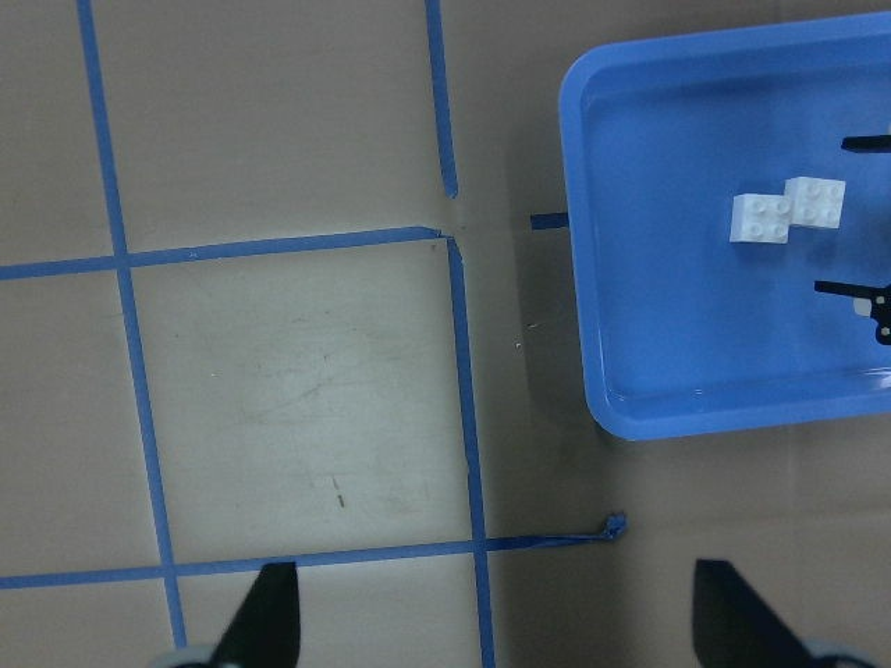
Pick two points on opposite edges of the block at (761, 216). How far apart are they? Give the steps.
Actual span ≈ 3.1 cm
Edges: (760, 241), (762, 195)
Span in the image = √((762 - 760)² + (241 - 195)²) = 46 px
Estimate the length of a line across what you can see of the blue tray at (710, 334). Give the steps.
Actual span ≈ 26.1 cm
Edges: (722, 32), (759, 426)
Span in the image = √((759 - 722)² + (426 - 32)²) = 396 px
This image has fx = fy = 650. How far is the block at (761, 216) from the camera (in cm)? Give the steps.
Depth = focal length × actual span / span in the image = 650 × 3.1 / 46 = 43.8 cm
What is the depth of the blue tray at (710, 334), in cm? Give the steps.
Depth = focal length × actual span / span in the image = 650 × 26.1 / 396 = 42.8 cm
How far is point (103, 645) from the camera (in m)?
0.506
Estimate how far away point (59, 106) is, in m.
0.455
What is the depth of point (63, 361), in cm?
47.8
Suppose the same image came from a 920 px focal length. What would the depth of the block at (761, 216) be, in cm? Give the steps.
Depth = focal length × actual span / span in the image = 920 × 3.1 / 46 = 62.0 cm
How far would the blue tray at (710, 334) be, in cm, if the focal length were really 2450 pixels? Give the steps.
Depth = focal length × actual span / span in the image = 2450 × 26.1 / 396 = 161.5 cm
